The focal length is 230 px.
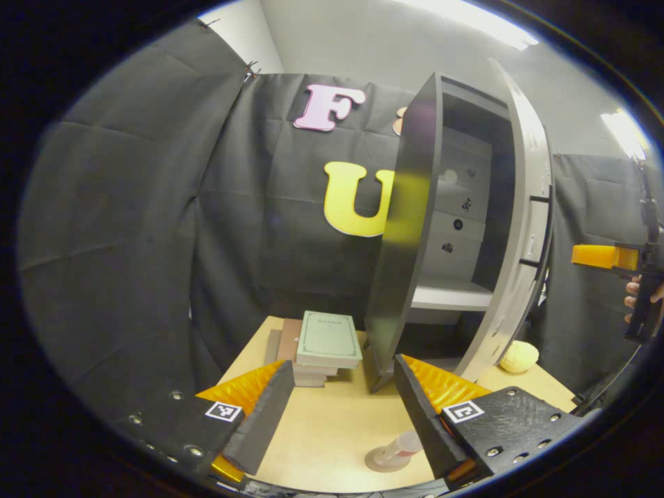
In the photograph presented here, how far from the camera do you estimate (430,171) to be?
392mm

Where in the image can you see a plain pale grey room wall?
(345, 42)

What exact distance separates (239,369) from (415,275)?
566 mm

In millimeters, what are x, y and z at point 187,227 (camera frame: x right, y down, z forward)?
(-576, -100, 742)

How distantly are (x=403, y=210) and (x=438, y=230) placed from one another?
0.241 metres

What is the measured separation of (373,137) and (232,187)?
670 mm

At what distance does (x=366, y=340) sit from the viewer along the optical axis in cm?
76.1

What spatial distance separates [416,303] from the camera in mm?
430

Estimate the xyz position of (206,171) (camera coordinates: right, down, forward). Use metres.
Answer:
(-0.555, -0.383, 0.803)

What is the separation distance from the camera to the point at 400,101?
2.783ft

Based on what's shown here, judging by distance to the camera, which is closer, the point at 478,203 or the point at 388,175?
the point at 478,203

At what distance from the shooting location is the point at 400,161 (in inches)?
25.48

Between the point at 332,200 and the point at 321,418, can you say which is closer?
the point at 321,418

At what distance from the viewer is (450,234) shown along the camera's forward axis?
70.4 cm

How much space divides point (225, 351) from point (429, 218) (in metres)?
1.116

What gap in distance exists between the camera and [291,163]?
0.855 meters

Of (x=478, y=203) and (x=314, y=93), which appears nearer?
(x=478, y=203)

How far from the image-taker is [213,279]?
847mm

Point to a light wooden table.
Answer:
(331,429)
